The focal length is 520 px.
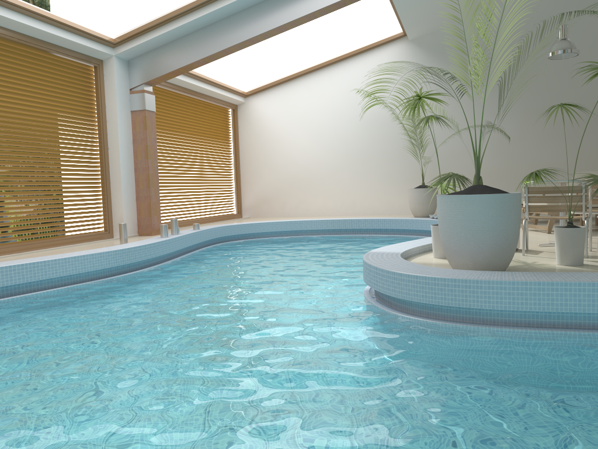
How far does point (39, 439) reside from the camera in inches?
84.4

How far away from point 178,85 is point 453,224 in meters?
8.41

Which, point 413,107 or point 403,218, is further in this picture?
point 403,218

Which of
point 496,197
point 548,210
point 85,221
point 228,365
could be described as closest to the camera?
point 228,365

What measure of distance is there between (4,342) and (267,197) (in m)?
10.3

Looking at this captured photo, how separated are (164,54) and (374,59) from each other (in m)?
5.72

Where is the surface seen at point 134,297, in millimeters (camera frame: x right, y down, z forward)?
(-1593, 710, 5018)

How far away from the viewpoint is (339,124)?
13.0 m

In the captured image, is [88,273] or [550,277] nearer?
[550,277]

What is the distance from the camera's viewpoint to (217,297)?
4876mm

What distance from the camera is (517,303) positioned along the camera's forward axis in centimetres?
346

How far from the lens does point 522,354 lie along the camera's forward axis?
2.98m

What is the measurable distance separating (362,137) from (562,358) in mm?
10339

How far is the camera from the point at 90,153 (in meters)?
8.74

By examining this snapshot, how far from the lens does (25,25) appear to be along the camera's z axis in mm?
6956

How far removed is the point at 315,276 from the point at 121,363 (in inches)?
121

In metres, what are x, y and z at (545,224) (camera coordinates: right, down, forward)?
(4.05, 0.00, 8.51)

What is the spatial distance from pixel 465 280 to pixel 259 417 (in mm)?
1912

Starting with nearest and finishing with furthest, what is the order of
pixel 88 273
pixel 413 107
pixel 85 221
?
pixel 413 107 → pixel 88 273 → pixel 85 221

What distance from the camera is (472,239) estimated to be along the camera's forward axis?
400cm

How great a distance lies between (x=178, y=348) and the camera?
333cm

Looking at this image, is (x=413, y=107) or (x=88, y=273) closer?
(x=413, y=107)

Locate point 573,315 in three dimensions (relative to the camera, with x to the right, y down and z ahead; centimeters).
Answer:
(183, 61, 345)
